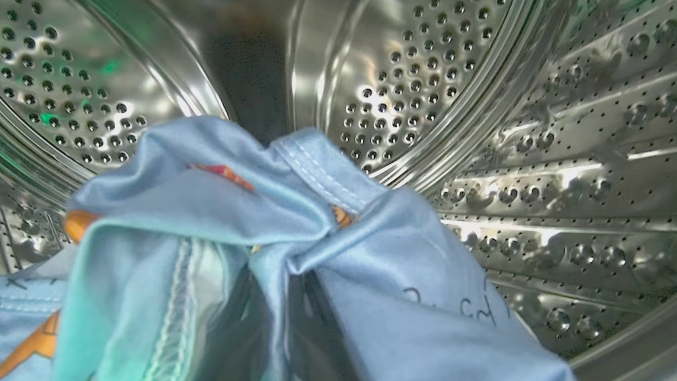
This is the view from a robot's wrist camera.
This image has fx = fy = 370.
**Estimate how far from the lens pixel (490, 112) is.
(A) 55.7 cm
(B) 36.0 cm
(C) 23.3 cm**
B

**What's the range from the camera to pixel (357, 49)?
(A) 15.2 cm
(B) 32.3 cm**
B

**Depth reading at pixel (131, 99)?
(A) 89.8 cm
(B) 153.1 cm
(C) 30.9 cm
(D) 52.7 cm**
C

**Which object has the greater depth, pixel (171, 98) or pixel (630, 98)?
(A) pixel (171, 98)
(B) pixel (630, 98)**
A

**Now find how far pixel (131, 99) is from pixel (171, 98).
(A) 2.1 cm
(B) 3.4 cm**
B

**Estimate the camera's range to pixel (350, 84).
(A) 161.5 cm
(B) 34.0 cm
(C) 96.1 cm
(D) 57.2 cm**
B

